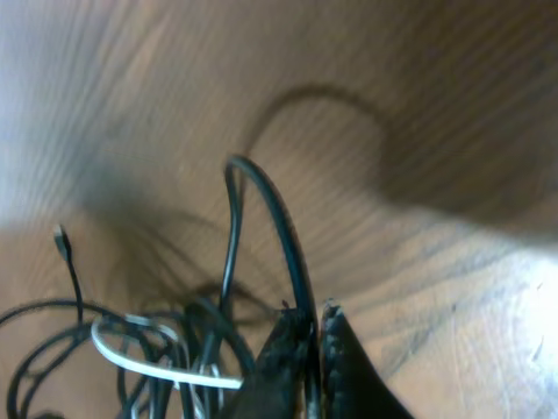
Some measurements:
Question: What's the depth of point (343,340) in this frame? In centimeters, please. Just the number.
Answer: 7.4

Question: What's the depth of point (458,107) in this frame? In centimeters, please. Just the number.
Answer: 10.8

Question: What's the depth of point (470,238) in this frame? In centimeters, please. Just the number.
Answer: 11.6

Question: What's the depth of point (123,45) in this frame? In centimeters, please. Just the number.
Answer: 21.2

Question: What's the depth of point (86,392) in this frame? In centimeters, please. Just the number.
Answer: 44.9

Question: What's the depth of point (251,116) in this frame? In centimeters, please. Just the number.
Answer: 16.3

